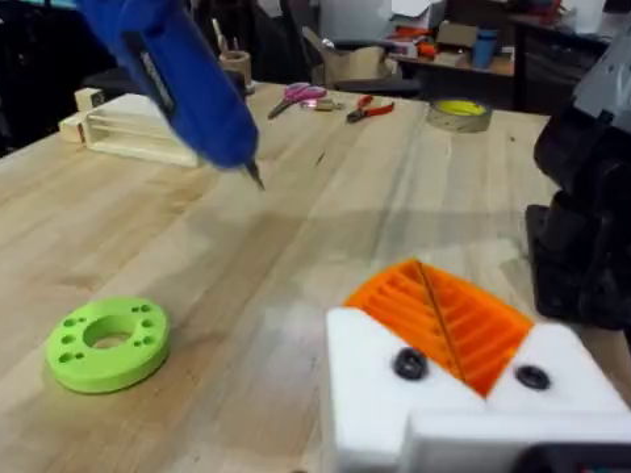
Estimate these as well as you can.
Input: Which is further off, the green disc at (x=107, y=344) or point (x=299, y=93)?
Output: Point (x=299, y=93).
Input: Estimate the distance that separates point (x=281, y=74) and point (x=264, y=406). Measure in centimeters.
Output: 141.8cm.
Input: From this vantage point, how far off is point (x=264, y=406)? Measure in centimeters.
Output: 33.3cm.
